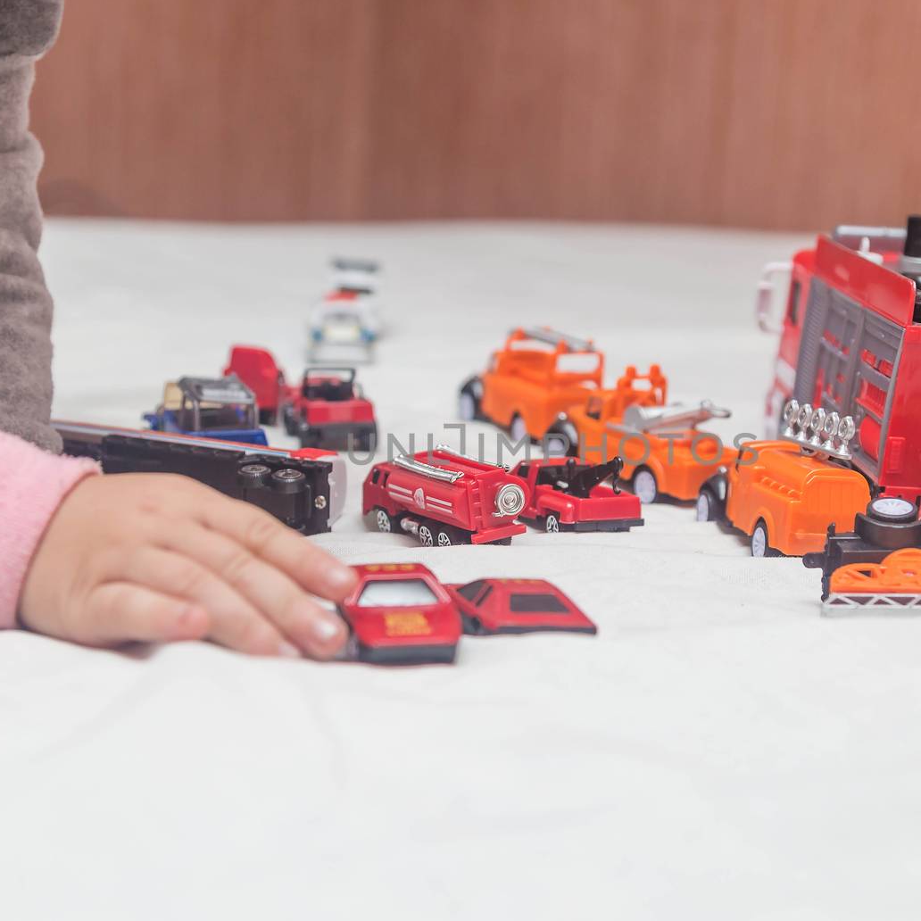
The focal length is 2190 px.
How far from the camera would you say the orange toy truck at (647, 435) is?
96.8 centimetres

How far from the camera would you say the point at (699, 723) is?
64.2 centimetres

How far from the camera would you say the point at (159, 455) is?
89.7 centimetres

How far from the camera would you say the point at (638, 687) is?
66.1 centimetres

